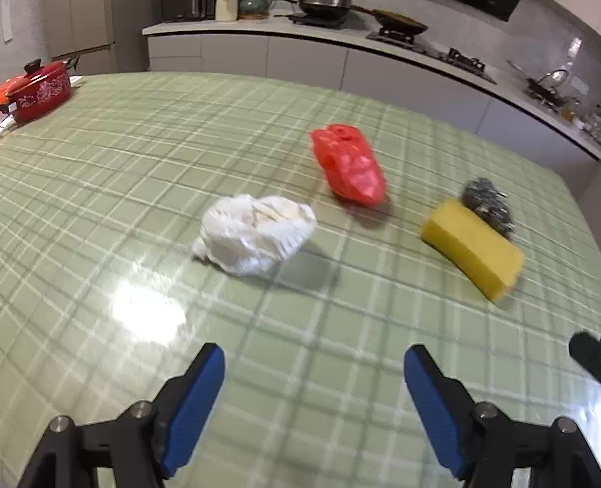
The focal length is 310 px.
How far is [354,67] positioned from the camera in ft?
4.44

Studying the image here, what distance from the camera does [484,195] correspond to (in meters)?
0.27

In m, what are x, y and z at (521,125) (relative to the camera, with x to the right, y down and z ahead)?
(1.159, -0.661, 1.220)

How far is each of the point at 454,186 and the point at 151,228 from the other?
33.9cm

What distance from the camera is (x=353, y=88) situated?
56.36 inches

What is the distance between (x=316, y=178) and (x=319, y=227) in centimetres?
7.1

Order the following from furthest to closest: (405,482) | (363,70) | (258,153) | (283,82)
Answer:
(363,70), (283,82), (258,153), (405,482)

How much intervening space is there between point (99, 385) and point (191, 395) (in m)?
0.13

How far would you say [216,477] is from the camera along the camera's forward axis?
128 mm

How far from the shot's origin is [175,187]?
285 millimetres

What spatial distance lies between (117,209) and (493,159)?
20.93 inches

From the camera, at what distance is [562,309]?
0.755 ft

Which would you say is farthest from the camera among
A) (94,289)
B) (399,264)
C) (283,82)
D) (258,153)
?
(283,82)

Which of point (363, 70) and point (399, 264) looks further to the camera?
point (363, 70)

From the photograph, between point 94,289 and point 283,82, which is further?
point 283,82

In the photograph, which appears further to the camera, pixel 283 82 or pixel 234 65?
pixel 234 65

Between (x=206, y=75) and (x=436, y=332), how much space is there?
589 mm

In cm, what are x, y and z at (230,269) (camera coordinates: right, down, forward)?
(-5.2, 1.9, 22.2)

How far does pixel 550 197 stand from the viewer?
0.38 meters

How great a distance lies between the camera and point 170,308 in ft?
0.65

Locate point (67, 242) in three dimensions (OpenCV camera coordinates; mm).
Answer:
(-218, -7, 224)

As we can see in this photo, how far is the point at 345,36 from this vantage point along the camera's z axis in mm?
1265

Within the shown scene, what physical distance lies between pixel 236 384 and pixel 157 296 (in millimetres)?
88
